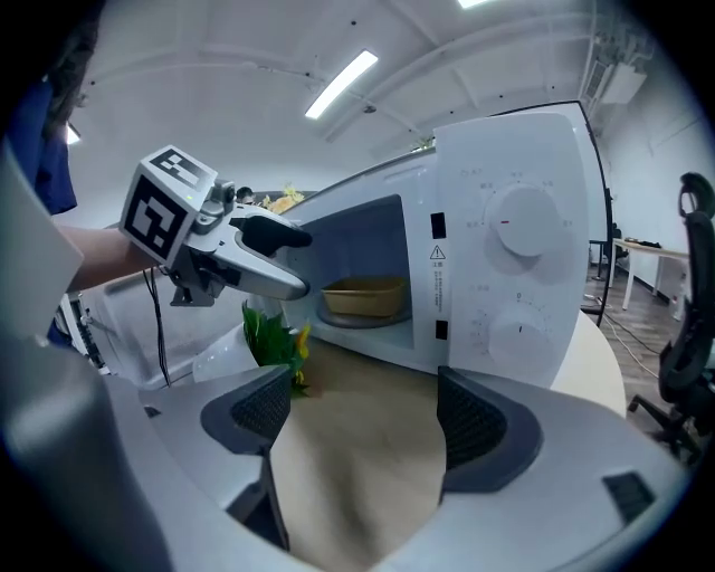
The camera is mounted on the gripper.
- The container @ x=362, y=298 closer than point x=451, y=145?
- No
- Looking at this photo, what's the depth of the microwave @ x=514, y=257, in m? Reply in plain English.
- The microwave @ x=514, y=257 lies at roughly 0.084 metres from the camera.
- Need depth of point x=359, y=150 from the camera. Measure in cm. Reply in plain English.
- In this image, the depth of point x=359, y=150 is roughly 340.4 centimetres.
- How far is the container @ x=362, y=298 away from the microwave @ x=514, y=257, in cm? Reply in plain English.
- Going straight from the container @ x=362, y=298 to the microwave @ x=514, y=257 covers 22.9 centimetres.
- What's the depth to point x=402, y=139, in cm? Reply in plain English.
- From the lens, point x=402, y=139 is about 322.7 centimetres away.
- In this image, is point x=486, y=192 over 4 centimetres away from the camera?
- Yes
